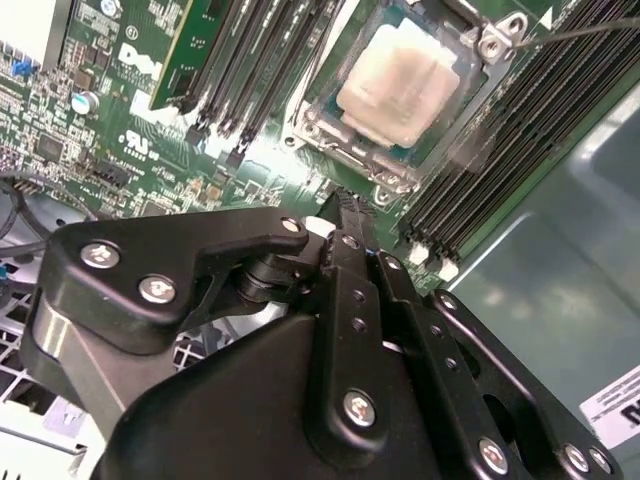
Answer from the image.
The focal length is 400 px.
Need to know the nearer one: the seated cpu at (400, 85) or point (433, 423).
point (433, 423)
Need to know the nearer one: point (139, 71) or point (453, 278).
point (139, 71)
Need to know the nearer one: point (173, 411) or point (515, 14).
point (173, 411)
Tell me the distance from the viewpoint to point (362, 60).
166 mm
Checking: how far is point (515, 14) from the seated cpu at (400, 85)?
54 mm
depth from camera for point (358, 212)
154 mm
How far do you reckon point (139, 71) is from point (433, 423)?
183 mm
